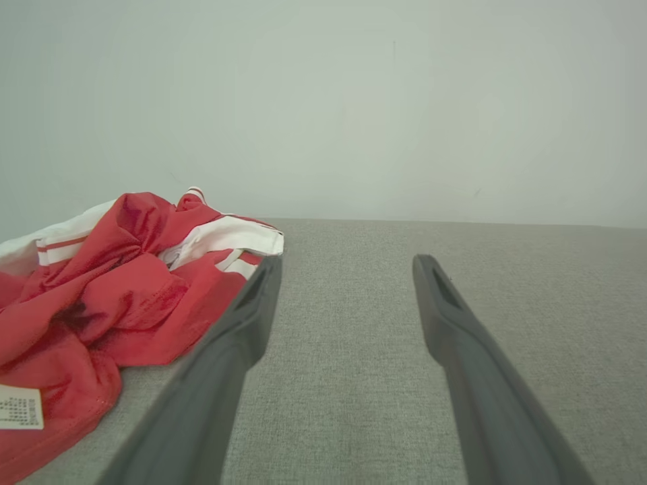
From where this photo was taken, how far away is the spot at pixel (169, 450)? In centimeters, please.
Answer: 5 cm
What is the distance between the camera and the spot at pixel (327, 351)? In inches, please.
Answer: 10 in
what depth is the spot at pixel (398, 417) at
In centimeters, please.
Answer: 20 cm
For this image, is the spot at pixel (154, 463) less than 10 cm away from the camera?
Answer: yes
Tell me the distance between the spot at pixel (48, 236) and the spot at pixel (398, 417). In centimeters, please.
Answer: 29 cm
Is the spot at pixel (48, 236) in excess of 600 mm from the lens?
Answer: no
